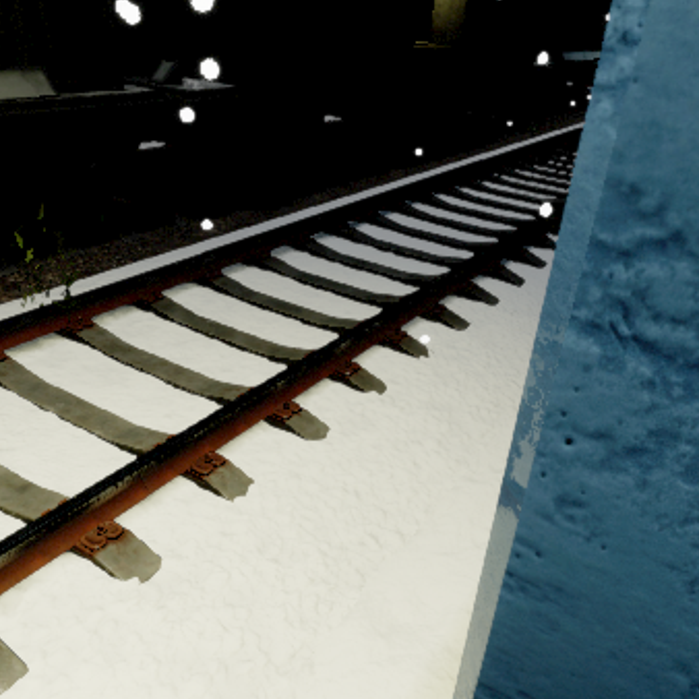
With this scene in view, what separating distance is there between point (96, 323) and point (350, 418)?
2.37 meters

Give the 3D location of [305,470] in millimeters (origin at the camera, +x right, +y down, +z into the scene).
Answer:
(-270, 771, 4079)

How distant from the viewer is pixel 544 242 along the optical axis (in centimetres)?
850

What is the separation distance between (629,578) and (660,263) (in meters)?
0.46

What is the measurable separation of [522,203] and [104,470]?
852cm

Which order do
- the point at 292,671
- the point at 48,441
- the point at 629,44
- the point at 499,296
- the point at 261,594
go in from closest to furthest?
the point at 629,44
the point at 292,671
the point at 261,594
the point at 48,441
the point at 499,296

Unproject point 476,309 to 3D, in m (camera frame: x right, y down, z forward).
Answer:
(1.28, -0.37, 6.61)

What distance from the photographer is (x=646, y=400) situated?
32.5 inches

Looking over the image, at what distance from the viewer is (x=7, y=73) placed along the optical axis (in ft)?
21.5

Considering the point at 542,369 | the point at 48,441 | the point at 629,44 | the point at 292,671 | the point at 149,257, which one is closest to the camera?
the point at 629,44

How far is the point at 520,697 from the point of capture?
1128 mm

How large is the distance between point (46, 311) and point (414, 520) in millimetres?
3366

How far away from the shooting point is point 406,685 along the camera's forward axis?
2.90 metres

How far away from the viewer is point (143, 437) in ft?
13.8

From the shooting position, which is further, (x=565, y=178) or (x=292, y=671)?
(x=565, y=178)

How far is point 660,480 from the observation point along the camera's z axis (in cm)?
85

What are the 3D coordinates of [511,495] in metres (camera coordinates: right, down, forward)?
(0.26, 0.23, 1.02)

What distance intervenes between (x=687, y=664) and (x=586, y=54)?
79.3 ft

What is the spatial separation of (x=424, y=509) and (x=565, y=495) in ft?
10.4

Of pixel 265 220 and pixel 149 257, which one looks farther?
pixel 265 220

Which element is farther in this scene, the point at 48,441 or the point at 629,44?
the point at 48,441

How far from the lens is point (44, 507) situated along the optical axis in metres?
3.54

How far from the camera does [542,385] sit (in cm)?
92
